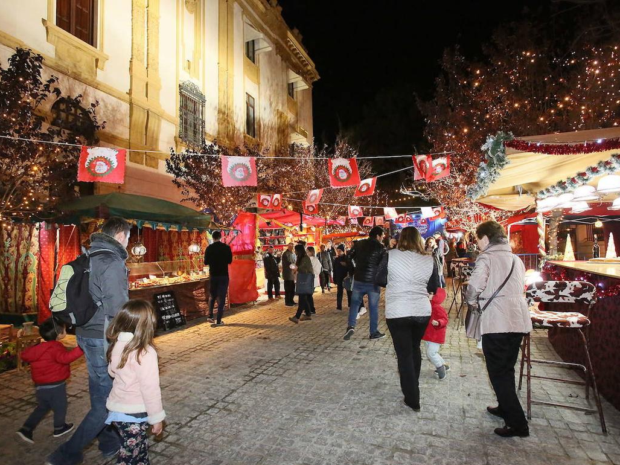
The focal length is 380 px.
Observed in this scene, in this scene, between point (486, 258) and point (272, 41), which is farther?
point (272, 41)

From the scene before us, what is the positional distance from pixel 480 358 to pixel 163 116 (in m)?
12.3

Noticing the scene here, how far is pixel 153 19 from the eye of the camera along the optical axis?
12.9 metres

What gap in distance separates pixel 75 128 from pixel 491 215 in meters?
16.3

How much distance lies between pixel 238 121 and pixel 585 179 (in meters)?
15.4

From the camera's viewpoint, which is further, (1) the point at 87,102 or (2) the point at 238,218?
(2) the point at 238,218

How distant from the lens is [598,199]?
9049 mm

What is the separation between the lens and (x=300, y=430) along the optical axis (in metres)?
3.76

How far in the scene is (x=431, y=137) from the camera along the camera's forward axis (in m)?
20.2

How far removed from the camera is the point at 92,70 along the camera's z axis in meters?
10.7

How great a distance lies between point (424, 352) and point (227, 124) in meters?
14.2

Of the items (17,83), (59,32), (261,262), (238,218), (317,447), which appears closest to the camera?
(317,447)

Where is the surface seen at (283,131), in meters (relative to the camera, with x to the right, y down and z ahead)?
(-1.66, -6.26, 23.21)

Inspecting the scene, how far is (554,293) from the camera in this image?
4254mm

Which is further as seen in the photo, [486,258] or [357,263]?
[357,263]

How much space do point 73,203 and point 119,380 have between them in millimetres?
7488

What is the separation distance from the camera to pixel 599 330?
176 inches

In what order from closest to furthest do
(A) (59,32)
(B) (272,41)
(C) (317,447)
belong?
(C) (317,447), (A) (59,32), (B) (272,41)

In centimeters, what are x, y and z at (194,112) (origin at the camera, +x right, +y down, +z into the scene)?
(-474, -490, 1527)

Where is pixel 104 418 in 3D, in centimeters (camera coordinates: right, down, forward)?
(-174, 157, 315)

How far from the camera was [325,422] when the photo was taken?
12.8 feet

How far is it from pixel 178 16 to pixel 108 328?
588 inches

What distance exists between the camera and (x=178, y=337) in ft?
25.7
